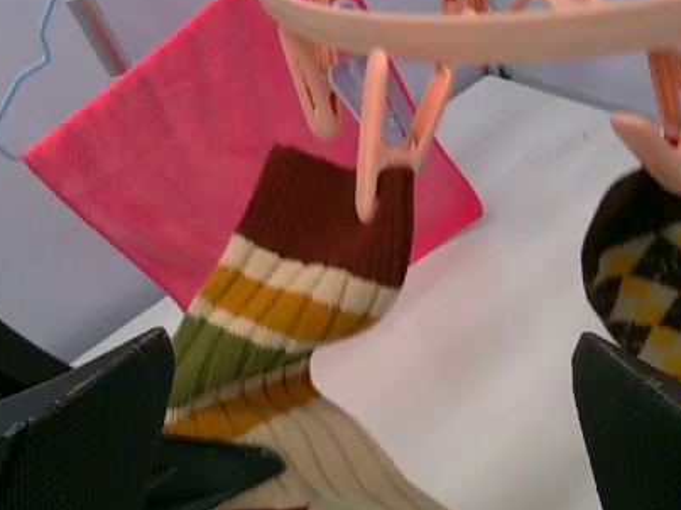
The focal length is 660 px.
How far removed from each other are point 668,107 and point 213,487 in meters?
0.21

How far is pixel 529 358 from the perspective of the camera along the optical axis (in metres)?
0.52

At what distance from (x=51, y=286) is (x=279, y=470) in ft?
1.90

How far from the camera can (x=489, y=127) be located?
78.5 cm

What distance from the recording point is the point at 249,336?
0.23m

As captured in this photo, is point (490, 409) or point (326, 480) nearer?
point (326, 480)

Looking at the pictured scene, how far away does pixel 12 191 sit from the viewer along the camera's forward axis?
26.87 inches

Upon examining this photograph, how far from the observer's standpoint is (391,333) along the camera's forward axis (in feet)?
1.97

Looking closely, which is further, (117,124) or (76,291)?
(76,291)

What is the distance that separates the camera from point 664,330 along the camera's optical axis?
26.6 centimetres

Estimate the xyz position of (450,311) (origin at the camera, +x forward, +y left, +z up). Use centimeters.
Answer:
(59.3, -10.0, -5.1)

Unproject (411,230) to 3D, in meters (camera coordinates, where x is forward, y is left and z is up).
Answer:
(0.228, -0.025, 0.008)

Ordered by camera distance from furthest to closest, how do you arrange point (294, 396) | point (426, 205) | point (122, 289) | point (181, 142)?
point (122, 289), point (426, 205), point (181, 142), point (294, 396)

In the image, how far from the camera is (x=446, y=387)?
0.53m

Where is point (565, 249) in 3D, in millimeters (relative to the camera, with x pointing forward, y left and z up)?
(597, -207, 5)

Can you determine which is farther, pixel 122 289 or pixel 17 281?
pixel 122 289

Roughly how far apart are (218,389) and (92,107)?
31.4cm

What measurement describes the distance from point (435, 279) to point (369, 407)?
148 millimetres

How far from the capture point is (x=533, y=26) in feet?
0.66

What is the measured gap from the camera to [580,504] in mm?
423

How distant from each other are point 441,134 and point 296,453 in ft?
2.04

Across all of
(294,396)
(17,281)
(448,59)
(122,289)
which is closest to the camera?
(448,59)

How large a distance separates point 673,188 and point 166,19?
0.59 m
